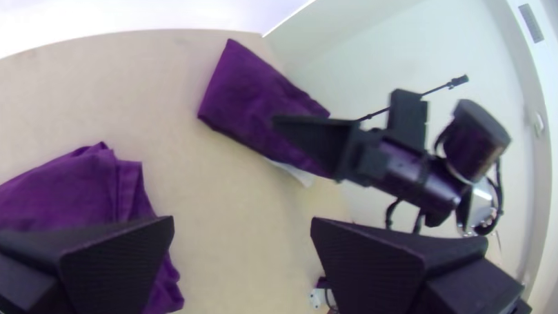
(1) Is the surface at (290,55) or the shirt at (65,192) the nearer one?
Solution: shirt at (65,192)
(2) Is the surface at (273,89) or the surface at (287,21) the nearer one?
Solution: surface at (273,89)
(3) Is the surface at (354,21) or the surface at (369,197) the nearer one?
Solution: surface at (354,21)
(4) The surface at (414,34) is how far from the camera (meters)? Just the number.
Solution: 1.36
